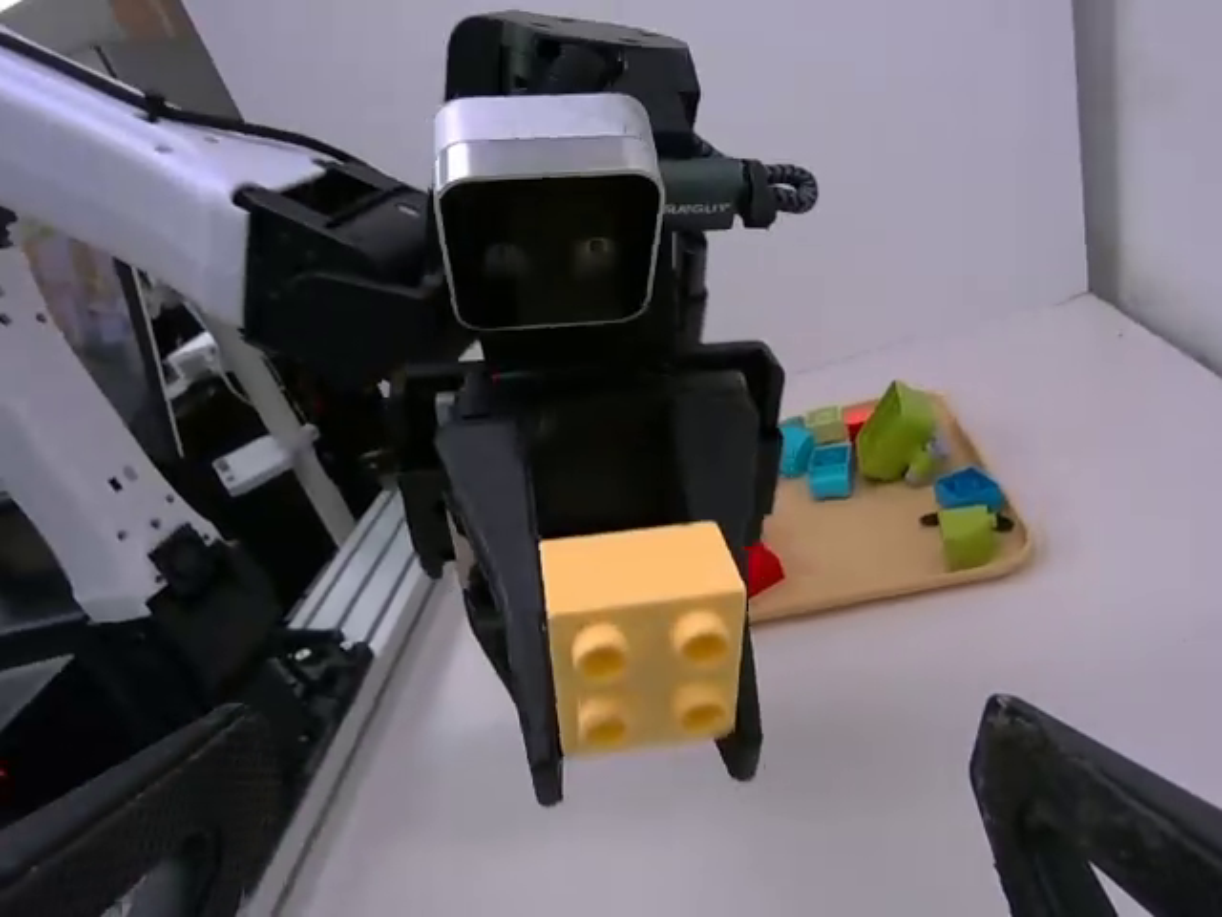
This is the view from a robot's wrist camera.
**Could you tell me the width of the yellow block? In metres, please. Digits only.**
0.031

